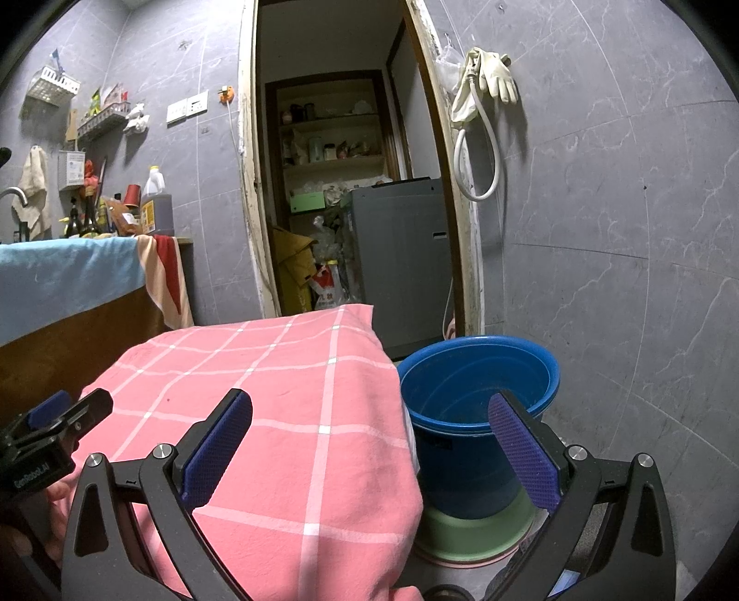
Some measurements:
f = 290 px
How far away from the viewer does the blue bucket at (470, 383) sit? Around 53.5 cm.
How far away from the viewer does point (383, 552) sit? Around 13.2 cm.
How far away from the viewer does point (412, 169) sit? Around 183.1 cm.
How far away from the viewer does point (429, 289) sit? Around 133.7 cm.
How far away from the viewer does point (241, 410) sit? Around 9.9 cm.
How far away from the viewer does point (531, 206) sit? Around 71.3 cm.
